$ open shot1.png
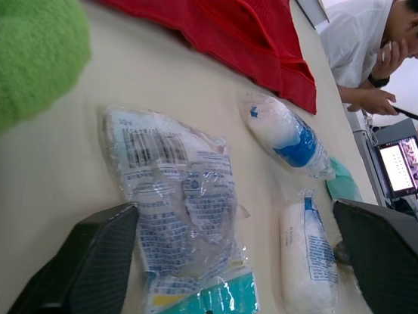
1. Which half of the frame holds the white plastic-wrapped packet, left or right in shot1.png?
Right
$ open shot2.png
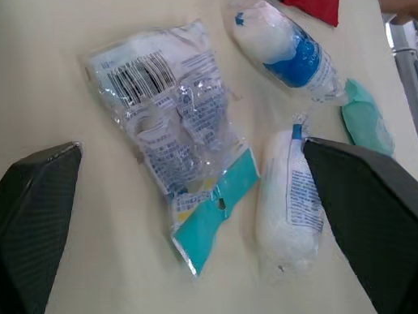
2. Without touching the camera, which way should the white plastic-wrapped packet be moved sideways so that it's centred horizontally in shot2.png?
Left
